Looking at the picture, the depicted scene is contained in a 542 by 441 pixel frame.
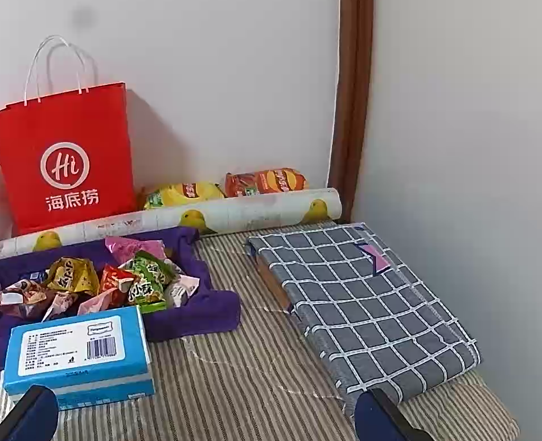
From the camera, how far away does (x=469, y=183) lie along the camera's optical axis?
20.68 inches

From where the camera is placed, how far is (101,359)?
28.4 centimetres

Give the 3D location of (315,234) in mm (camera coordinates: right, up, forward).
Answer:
(76, -22, 595)

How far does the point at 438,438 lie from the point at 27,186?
69.4 cm

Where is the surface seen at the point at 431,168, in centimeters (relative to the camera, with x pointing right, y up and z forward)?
(30.2, 10.6, 60.9)

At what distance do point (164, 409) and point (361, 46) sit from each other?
76.2 centimetres

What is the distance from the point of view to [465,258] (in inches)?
21.64

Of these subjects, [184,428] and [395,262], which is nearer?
[184,428]

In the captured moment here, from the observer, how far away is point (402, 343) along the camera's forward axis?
0.400m

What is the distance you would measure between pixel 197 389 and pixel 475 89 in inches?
23.46

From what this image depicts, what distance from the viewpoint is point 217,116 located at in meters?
0.698

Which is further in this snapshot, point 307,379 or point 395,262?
point 395,262

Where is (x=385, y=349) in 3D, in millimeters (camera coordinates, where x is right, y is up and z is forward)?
(143, -147, 388)

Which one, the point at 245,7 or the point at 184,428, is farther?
the point at 245,7

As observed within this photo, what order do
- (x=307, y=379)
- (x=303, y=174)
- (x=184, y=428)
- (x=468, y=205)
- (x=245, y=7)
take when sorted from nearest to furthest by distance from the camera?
1. (x=184, y=428)
2. (x=307, y=379)
3. (x=468, y=205)
4. (x=245, y=7)
5. (x=303, y=174)

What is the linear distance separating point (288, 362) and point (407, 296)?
0.213 metres

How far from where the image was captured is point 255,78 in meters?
0.692

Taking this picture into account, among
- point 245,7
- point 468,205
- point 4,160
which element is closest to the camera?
point 4,160

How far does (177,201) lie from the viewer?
2.108 feet

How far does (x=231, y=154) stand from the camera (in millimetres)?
748

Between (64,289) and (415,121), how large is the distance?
66.6cm

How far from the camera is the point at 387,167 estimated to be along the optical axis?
28.51 inches

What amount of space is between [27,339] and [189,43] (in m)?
0.575
